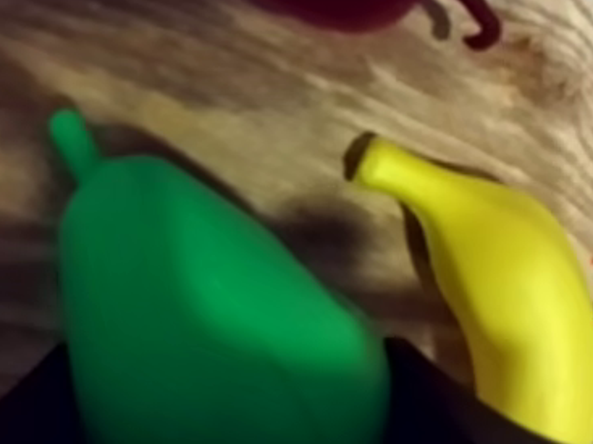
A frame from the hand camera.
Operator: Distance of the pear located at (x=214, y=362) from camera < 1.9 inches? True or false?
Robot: False.
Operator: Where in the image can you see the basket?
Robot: Basket not found.
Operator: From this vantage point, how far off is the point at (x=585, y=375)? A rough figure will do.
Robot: 6 inches.
